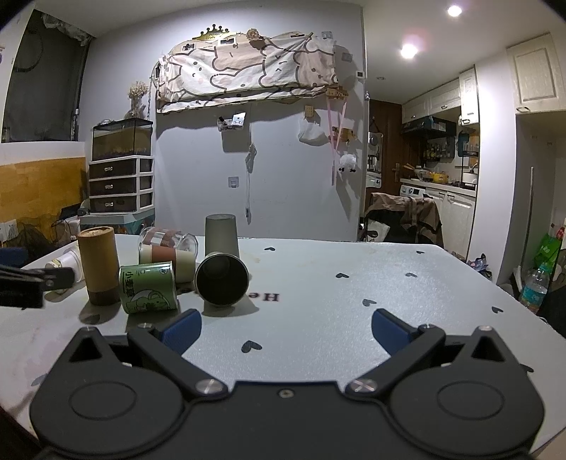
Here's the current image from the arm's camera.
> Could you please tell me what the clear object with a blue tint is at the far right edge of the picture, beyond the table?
It looks like a clear plastic bottle.
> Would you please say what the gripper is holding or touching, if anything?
Nothing; it's empty.
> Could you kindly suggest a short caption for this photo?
Cans and cups on a white table
> The spot at (329, 35) closer than the table seen at (353, 282)?
no
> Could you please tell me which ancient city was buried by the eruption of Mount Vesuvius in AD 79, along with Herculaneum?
The city was Pompeii.
